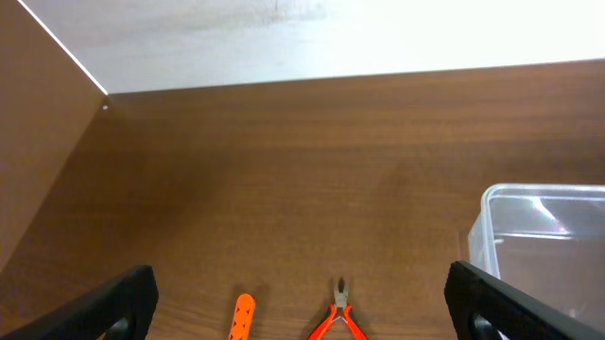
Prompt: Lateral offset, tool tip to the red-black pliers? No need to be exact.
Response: right by 4 centimeters

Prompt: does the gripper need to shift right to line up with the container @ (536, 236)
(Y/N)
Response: Y

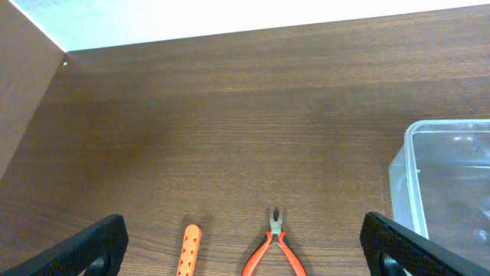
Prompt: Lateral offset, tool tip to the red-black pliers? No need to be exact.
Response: right by 4 centimeters

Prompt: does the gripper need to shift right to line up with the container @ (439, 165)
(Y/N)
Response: Y

